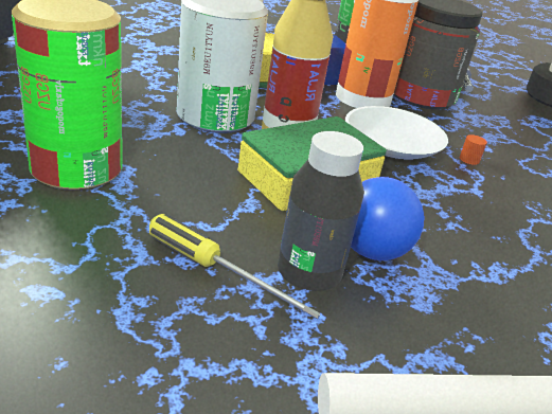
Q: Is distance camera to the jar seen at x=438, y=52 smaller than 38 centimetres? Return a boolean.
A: False
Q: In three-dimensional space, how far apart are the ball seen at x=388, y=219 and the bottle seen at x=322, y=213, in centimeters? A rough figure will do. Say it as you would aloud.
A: Five centimetres
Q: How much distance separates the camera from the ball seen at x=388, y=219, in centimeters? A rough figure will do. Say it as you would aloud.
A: Thirty-six centimetres
